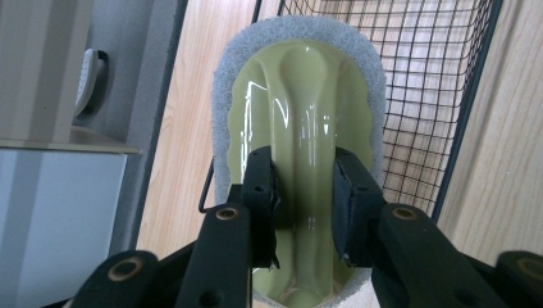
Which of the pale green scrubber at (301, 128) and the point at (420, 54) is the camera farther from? the point at (420, 54)
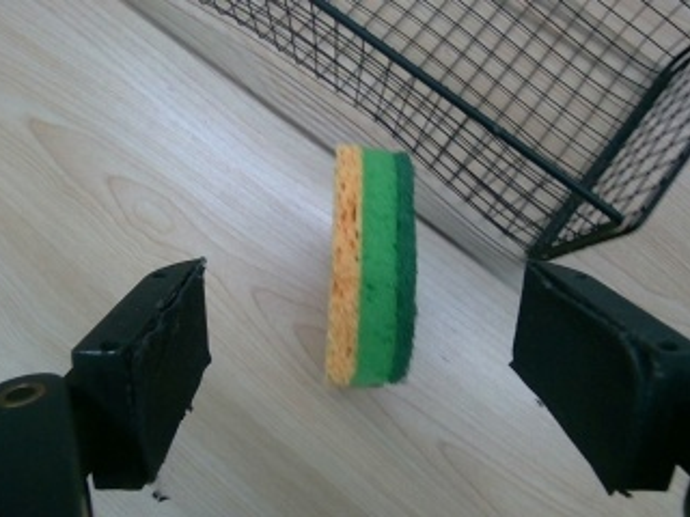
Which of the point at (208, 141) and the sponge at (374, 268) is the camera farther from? the point at (208, 141)
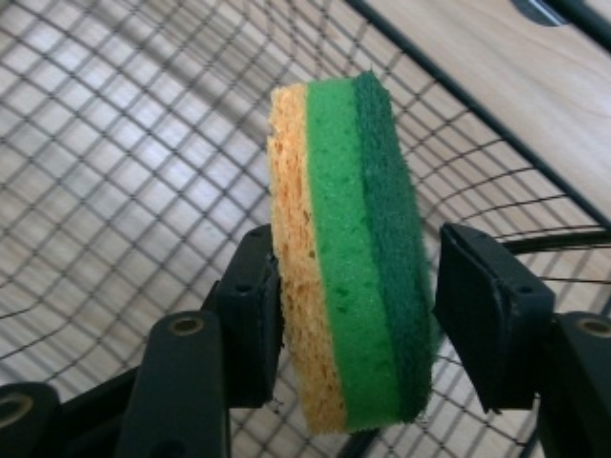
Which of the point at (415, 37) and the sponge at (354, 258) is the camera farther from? the point at (415, 37)
